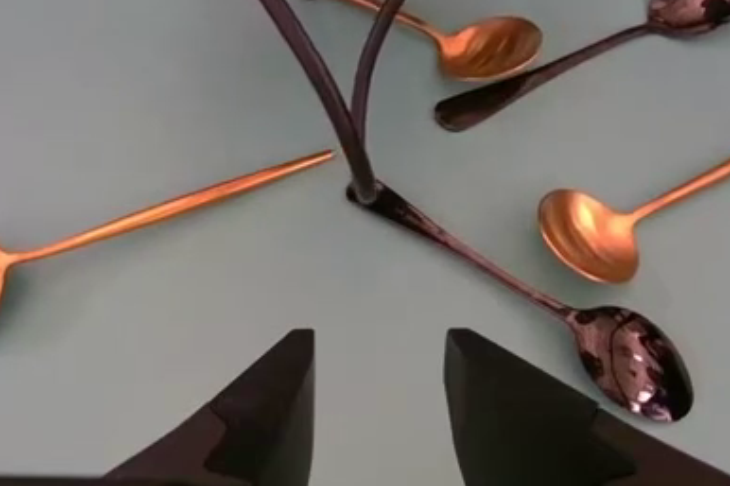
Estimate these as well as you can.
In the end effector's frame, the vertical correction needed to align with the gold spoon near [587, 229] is 2.7 centimetres down.
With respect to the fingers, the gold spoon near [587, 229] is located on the right.
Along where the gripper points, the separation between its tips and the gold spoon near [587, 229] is 15.3 centimetres.
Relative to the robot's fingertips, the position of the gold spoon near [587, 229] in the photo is higher.
